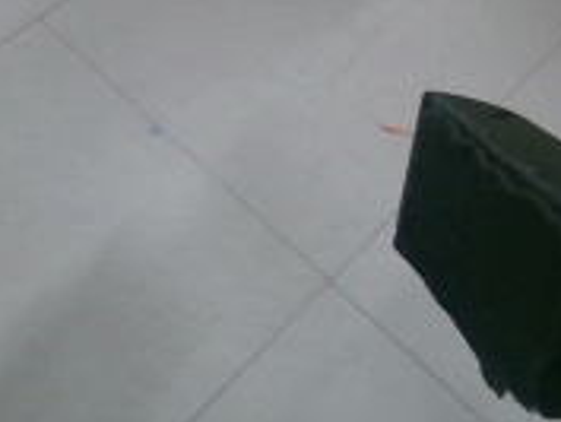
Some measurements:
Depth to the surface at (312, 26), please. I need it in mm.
179 millimetres.
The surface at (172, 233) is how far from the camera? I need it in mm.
146 millimetres.
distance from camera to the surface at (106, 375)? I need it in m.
0.130 metres.
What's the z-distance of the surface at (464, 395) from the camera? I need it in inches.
5.7 inches.
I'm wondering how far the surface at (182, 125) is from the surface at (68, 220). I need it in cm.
3.5 centimetres.
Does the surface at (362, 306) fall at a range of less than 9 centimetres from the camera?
No.
